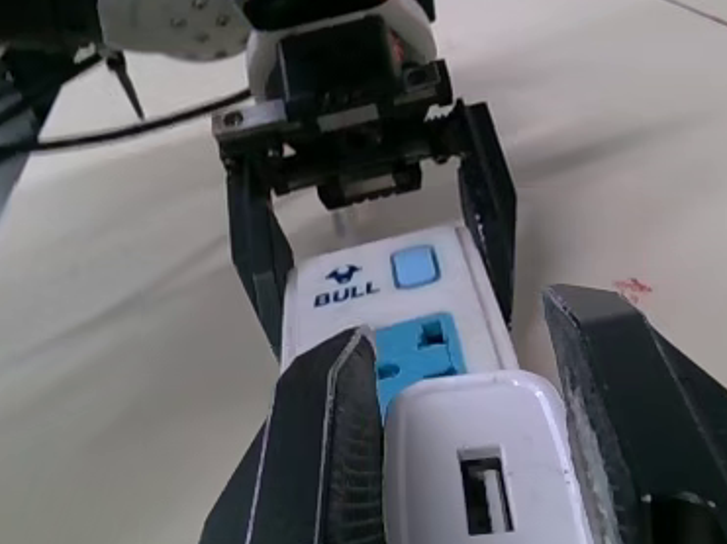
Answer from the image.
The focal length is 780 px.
Now determine: the white charger @ x=479, y=509 or pixel x=316, y=182, which is farther from the camera?
=> Pixel x=316, y=182
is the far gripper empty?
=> no, it isn't
So how far away from us is pixel x=220, y=34 in this picture?
=> 28.8 centimeters
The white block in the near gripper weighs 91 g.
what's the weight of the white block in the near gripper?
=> 91 g
Does pixel x=663, y=433 lie beyond 10 centimeters of the camera?
=> No
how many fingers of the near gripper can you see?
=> Two fingers of the near gripper are visible.
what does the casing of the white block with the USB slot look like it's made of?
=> glossy hard plastic
